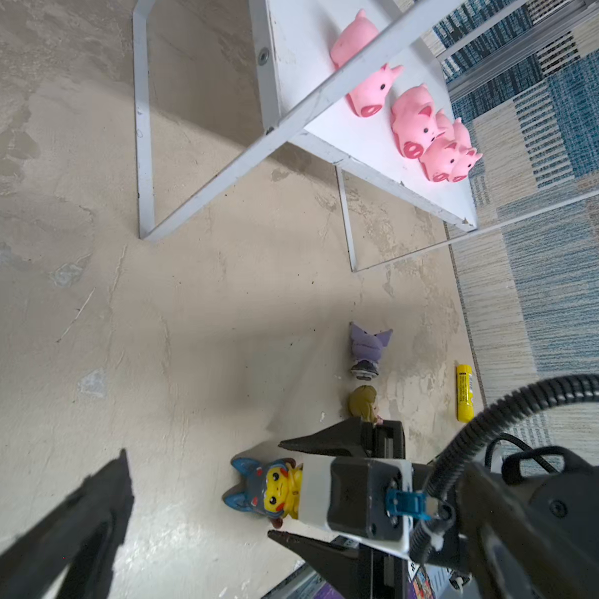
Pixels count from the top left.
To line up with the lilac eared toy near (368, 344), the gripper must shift right.
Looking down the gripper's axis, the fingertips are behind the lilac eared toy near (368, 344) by 11 inches.
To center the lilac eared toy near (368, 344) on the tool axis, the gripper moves 3 inches right and 6 inches down.
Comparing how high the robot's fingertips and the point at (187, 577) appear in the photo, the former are higher.
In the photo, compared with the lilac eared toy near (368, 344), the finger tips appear lower.
